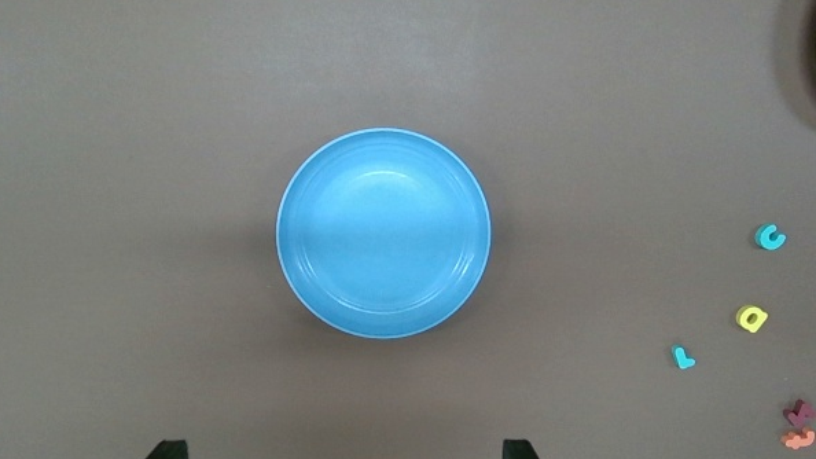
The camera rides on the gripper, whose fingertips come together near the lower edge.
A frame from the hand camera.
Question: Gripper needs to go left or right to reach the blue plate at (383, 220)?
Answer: right

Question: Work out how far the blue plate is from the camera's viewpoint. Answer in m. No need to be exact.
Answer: approx. 0.51 m

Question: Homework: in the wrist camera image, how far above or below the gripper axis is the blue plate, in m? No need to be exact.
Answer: up: 0.06 m

